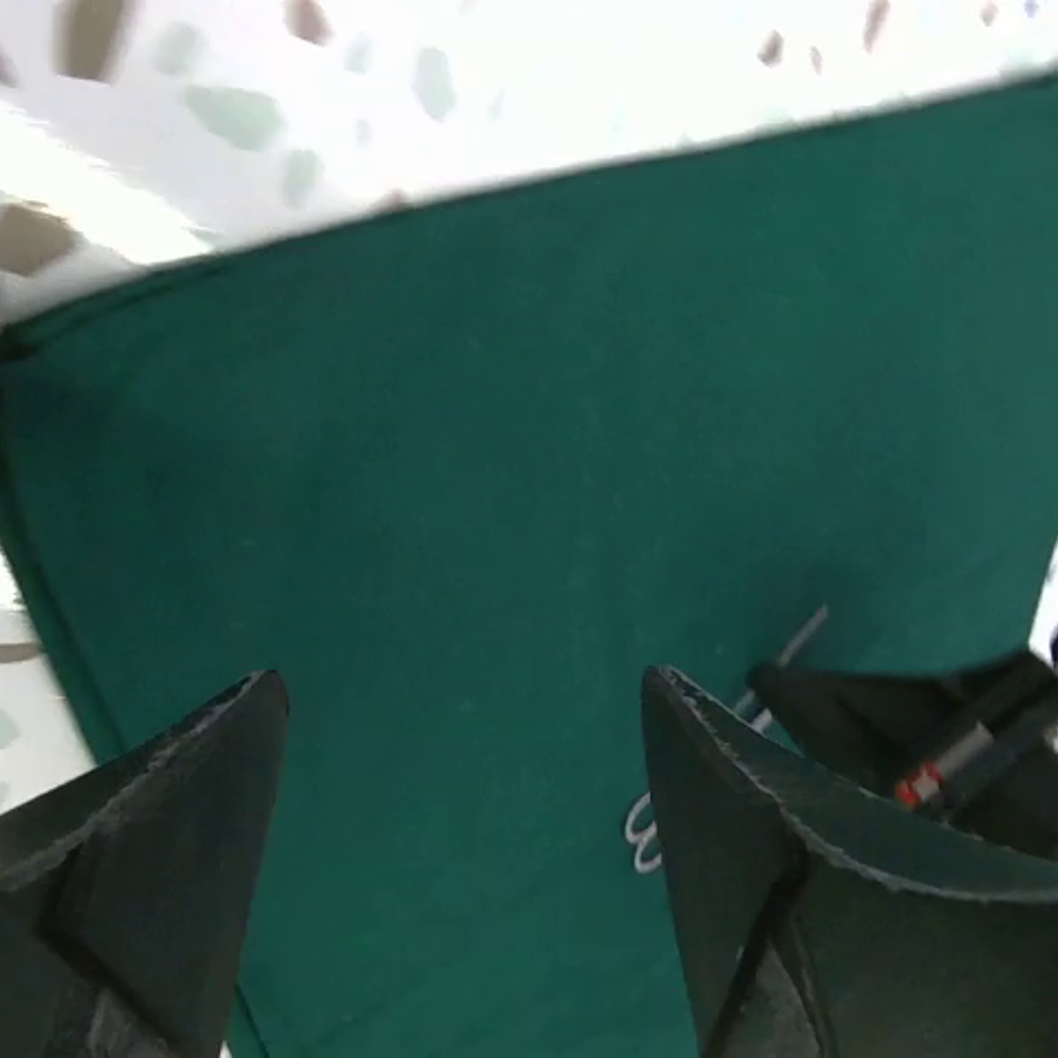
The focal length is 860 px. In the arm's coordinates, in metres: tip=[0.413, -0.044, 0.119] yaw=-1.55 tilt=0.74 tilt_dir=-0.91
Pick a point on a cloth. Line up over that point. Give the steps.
Cloth: pixel (450, 463)
Where the gripper would land: (243, 497)
Error right in the image ~ 0.065 m
Error up in the image ~ -0.004 m
Image right, in the arm's axes = (cos(yaw), sin(yaw)) = (cos(-1.55), sin(-1.55)) = (0.021, -1.000)
Image up, in the arm's axes = (-sin(yaw), cos(yaw)) = (1.000, 0.021)
Move = error right * image right + error up * image up = 0.065 * (0.021, -1.000) + (-0.004) * (1.000, 0.021) = (-0.003, -0.065) m
Goal = tip + move = (0.413, -0.044) + (-0.003, -0.065) = (0.410, -0.109) m
Distance to move = sqrt((-0.003)**2 + (-0.065)**2) = 0.065 m
Lined up before the move (within 0.02 m)? 0.065 >= 0.02, so no
